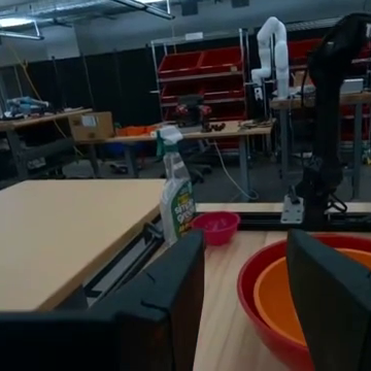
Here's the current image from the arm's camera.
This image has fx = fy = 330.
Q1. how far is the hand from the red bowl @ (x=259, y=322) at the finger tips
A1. Around 0.294 metres

